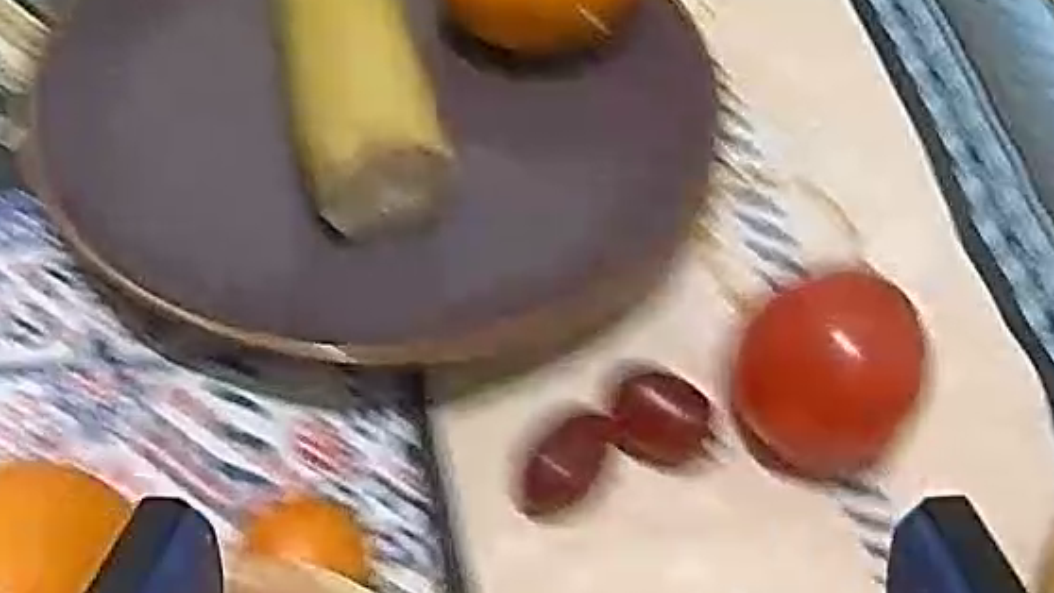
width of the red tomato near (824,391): 4.5 cm
